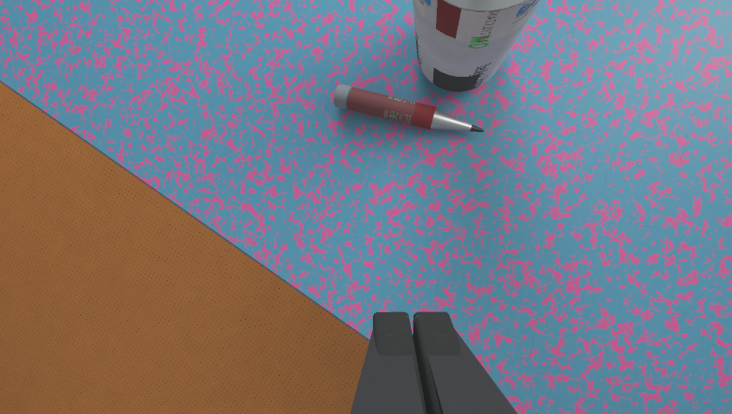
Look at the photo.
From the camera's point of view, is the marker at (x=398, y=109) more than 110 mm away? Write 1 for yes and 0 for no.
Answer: 1
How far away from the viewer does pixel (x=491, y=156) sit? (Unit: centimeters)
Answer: Approx. 26.0 cm.
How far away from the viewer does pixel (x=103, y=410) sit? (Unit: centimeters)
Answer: Approx. 116.9 cm.
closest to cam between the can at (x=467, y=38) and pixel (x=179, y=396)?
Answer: The can at (x=467, y=38).
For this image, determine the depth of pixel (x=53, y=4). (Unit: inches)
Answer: Approx. 11.7 in.
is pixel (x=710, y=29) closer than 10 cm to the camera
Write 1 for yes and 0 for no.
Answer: 0
